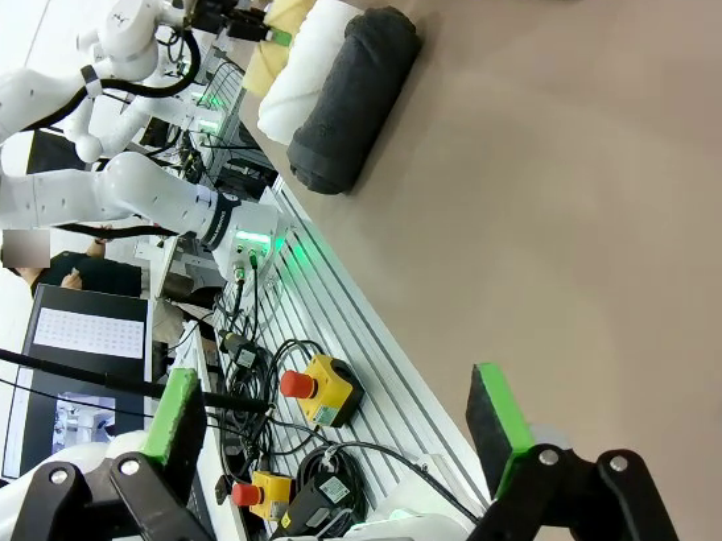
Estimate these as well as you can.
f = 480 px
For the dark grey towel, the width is 7.2 cm.
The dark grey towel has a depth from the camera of 48.3 cm.
